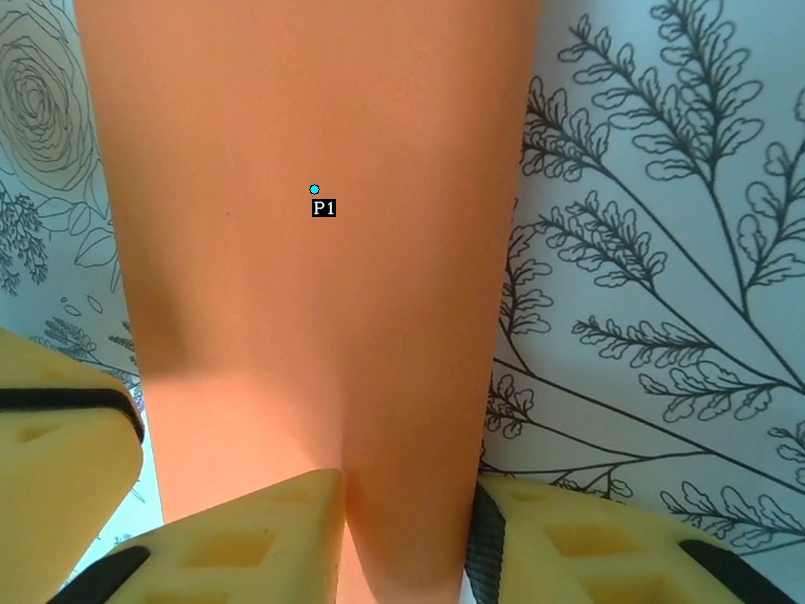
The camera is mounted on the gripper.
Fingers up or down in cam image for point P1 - Up
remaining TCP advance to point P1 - 0.4 in
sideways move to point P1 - Left: 0.6 in
